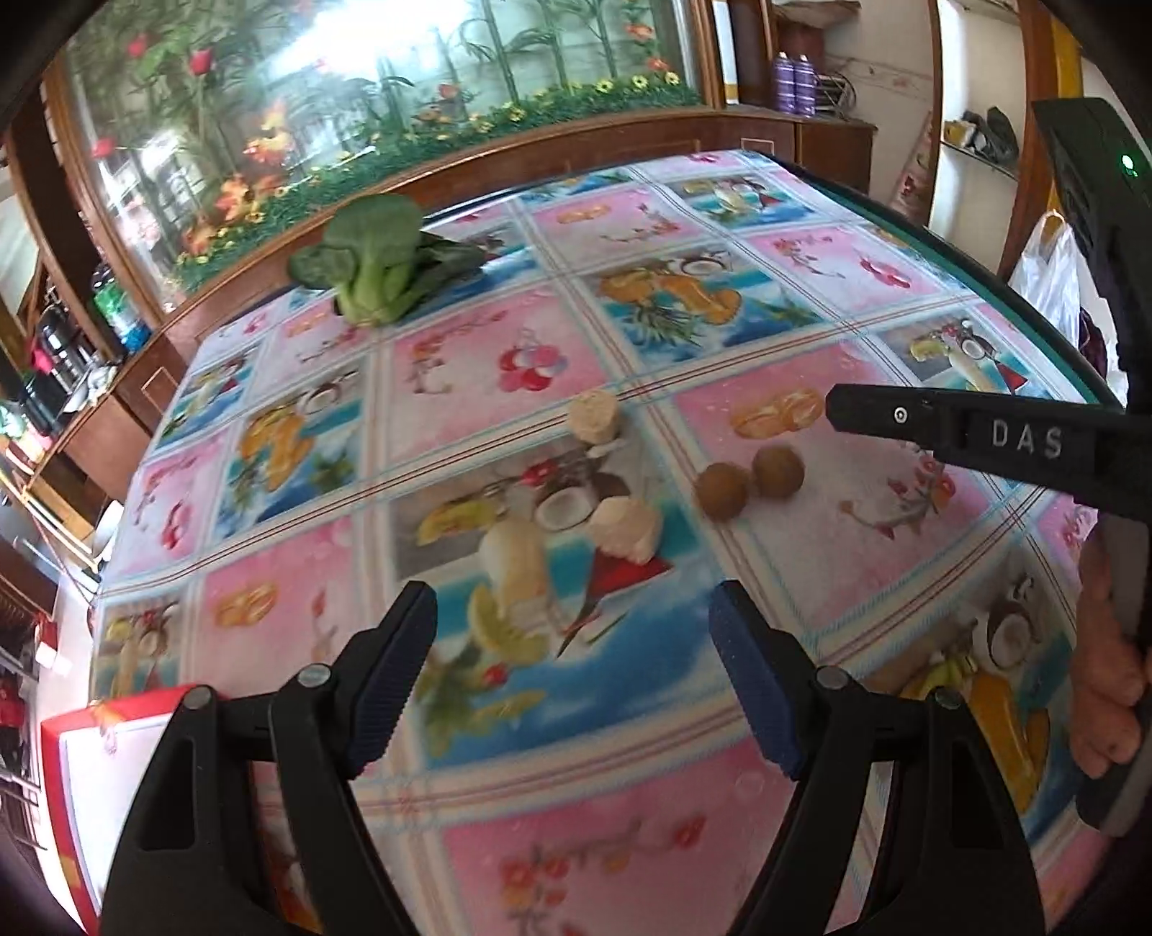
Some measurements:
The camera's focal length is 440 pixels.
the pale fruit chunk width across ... 2.5 centimeters.
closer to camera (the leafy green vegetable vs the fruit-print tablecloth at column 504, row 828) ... The fruit-print tablecloth.
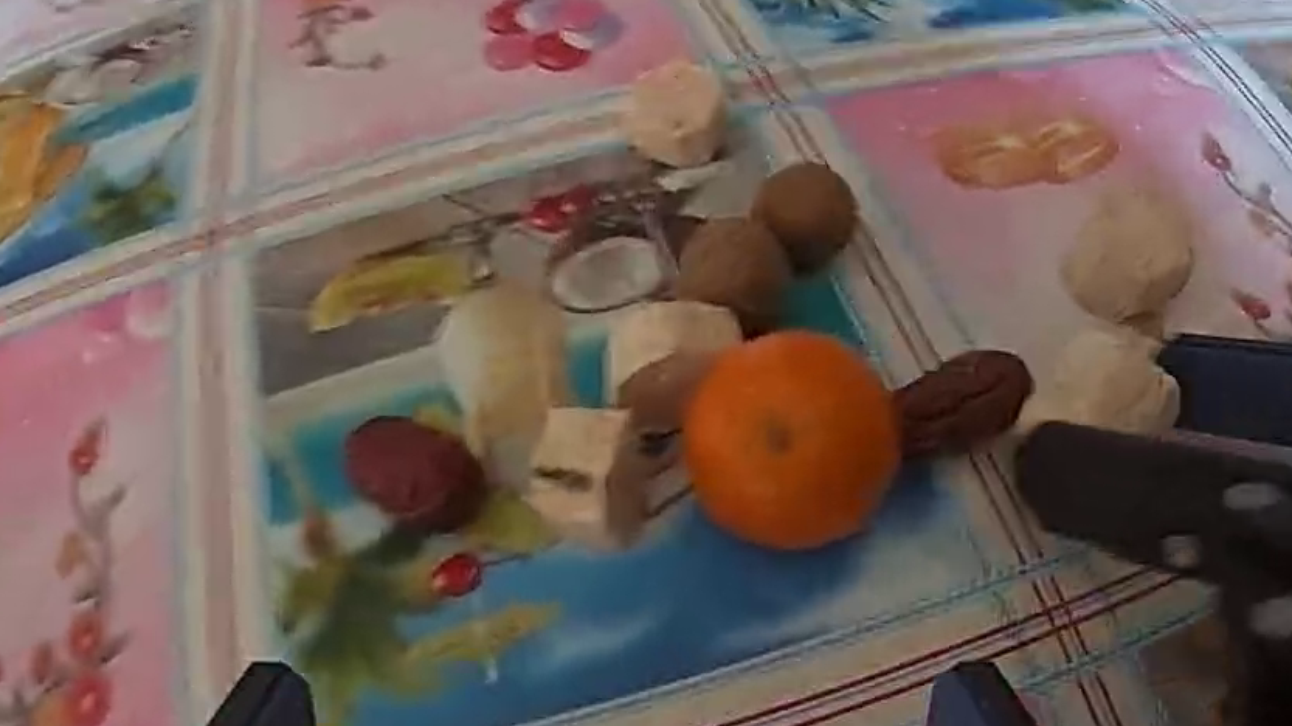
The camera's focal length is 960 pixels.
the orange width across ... 3.5 centimeters.
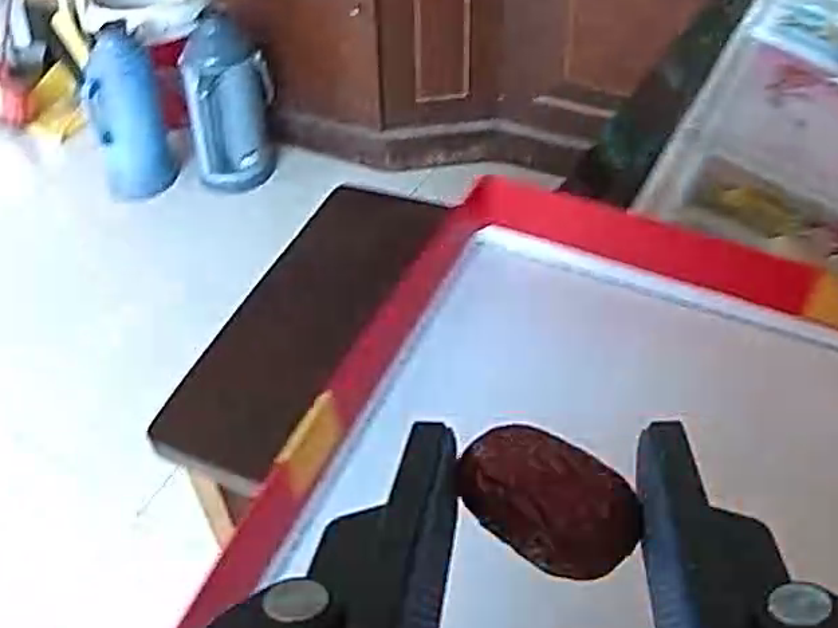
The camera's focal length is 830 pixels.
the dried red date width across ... 1.8 centimeters.
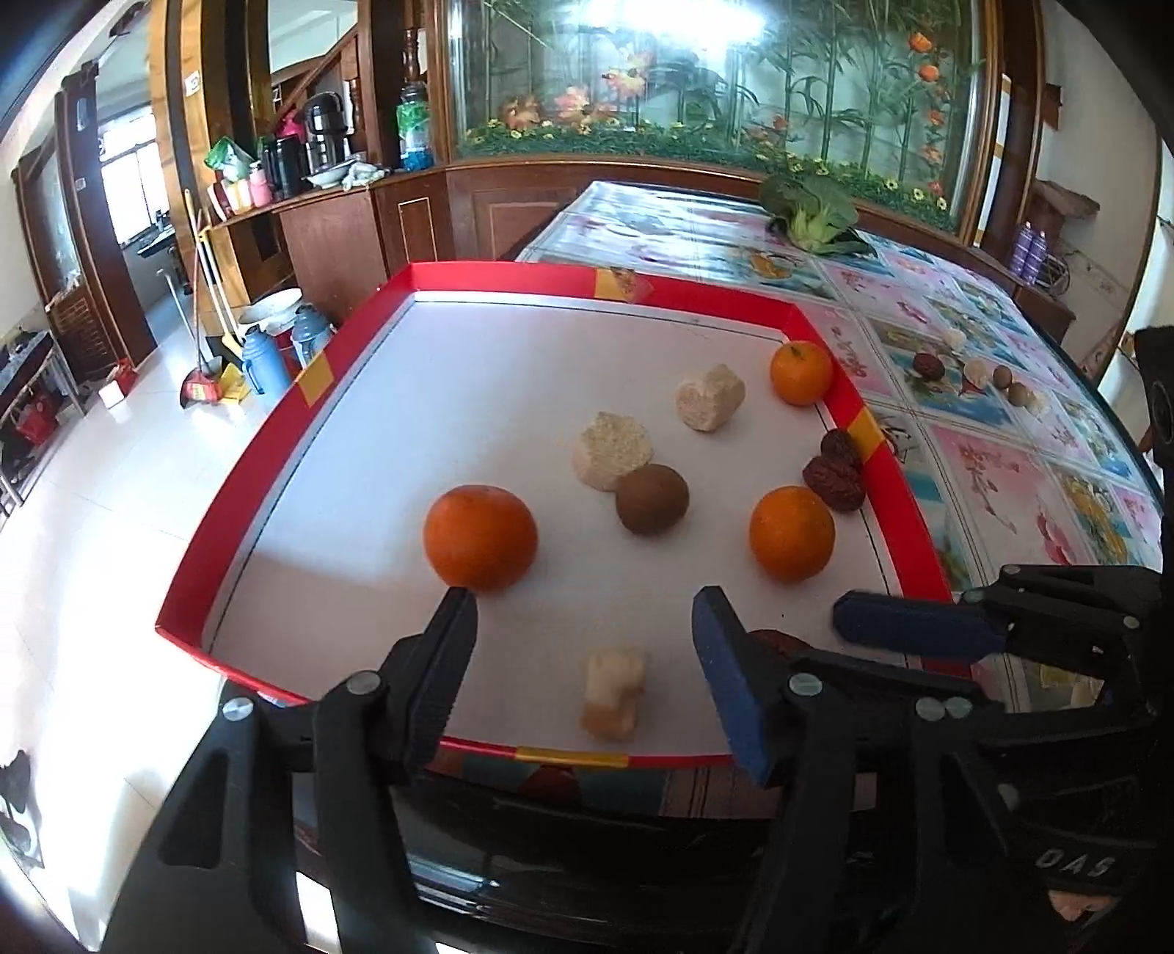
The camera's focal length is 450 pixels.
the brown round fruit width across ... 2.5 centimeters.
